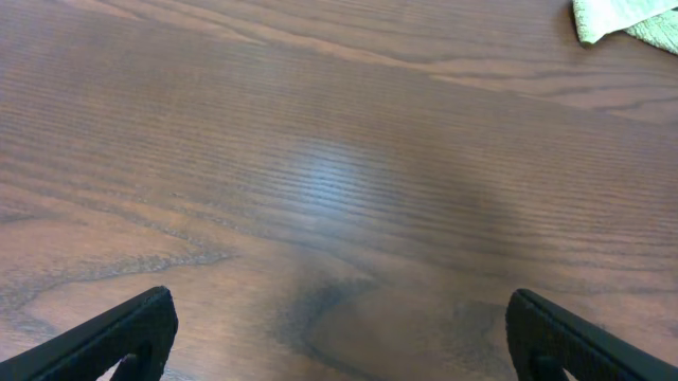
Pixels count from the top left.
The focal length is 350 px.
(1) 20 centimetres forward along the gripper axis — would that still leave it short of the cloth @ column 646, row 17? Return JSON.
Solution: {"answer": true}
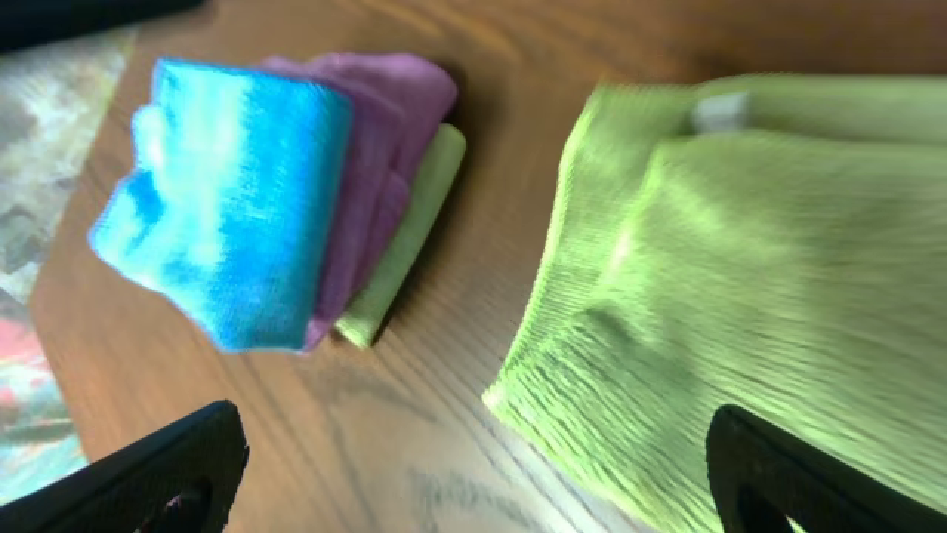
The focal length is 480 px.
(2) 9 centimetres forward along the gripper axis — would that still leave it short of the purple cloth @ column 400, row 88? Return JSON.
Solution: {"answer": true}
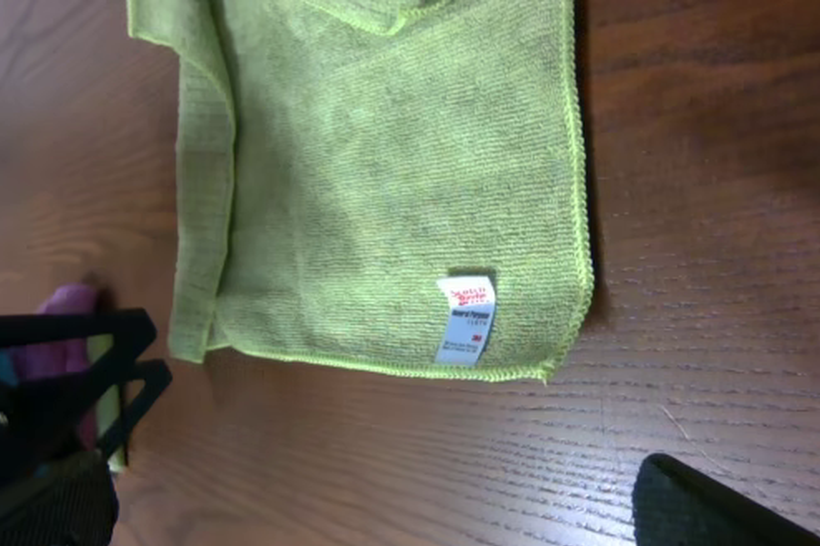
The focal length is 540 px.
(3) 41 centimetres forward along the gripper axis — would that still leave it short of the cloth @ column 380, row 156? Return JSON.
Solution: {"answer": false}
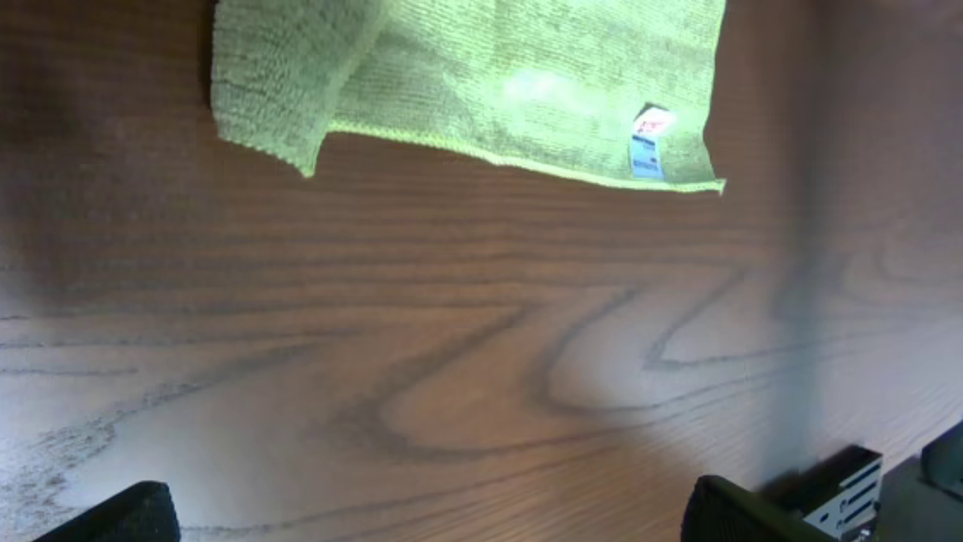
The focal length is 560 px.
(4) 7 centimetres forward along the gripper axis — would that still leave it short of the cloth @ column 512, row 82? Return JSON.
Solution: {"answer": true}
